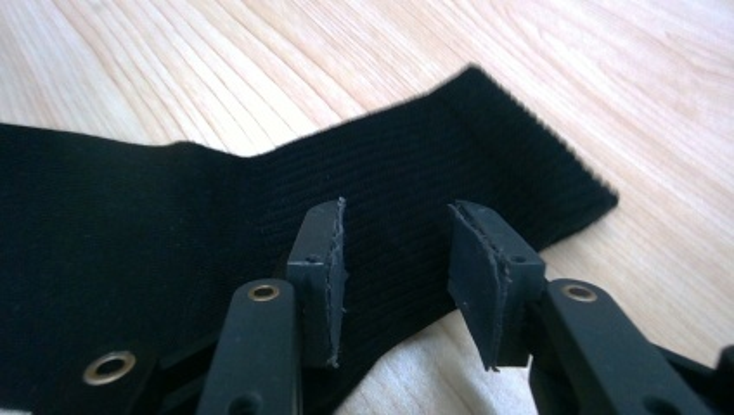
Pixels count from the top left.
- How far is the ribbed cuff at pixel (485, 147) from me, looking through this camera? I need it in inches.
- That's 5.2 inches.
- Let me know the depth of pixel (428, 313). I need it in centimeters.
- Roughly 9.2 centimeters.
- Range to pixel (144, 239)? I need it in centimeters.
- Roughly 10.4 centimeters from the viewpoint.
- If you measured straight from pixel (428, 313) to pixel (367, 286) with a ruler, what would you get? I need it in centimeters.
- Around 1.6 centimeters, point to point.
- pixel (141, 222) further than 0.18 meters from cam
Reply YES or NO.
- NO
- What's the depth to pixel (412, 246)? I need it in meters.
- Its depth is about 0.102 meters.
